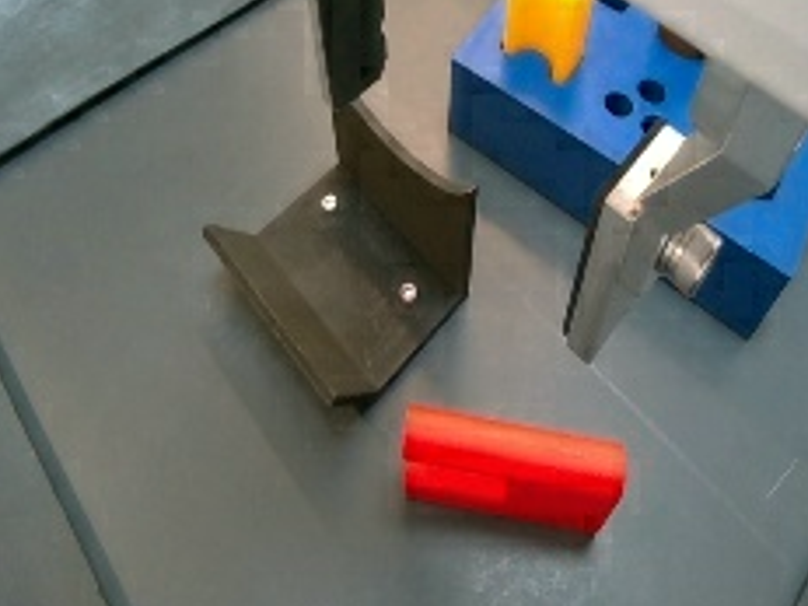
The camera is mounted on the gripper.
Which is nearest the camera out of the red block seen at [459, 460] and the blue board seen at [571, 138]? red block
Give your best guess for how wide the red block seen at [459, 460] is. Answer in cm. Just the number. 4.3
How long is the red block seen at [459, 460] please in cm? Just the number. 9.8
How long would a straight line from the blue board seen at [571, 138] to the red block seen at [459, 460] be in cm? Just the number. 17.5
